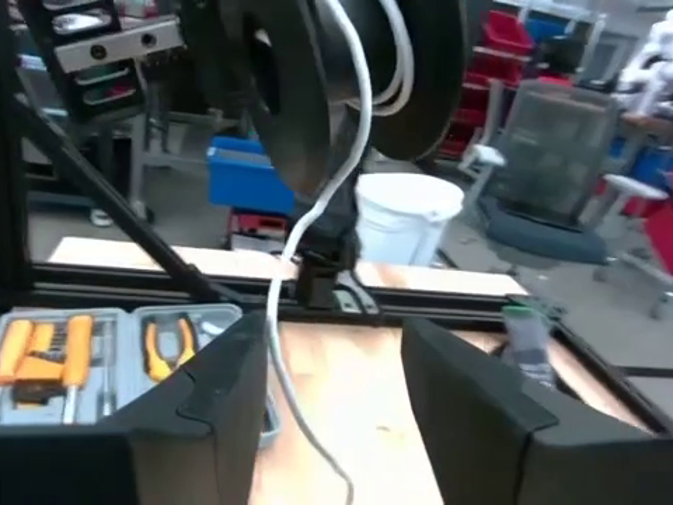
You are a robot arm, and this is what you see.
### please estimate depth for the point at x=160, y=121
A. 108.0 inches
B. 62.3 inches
A.

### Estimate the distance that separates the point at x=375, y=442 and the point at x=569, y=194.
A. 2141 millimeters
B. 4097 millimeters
A.

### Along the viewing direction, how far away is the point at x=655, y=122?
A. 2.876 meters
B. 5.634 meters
A.

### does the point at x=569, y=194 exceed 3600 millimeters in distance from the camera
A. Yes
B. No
B.

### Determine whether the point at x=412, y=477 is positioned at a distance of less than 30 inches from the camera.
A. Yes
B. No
A.

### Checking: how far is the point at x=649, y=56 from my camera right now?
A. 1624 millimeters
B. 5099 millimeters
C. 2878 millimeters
C.

